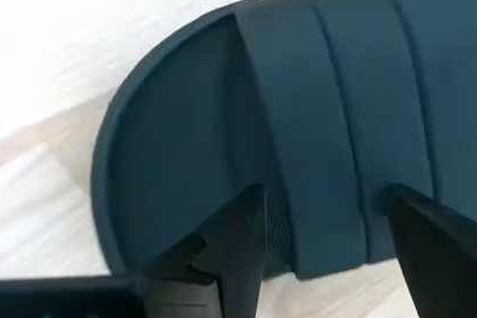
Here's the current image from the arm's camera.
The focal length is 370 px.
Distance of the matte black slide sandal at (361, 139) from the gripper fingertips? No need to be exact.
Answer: Approximately 2cm
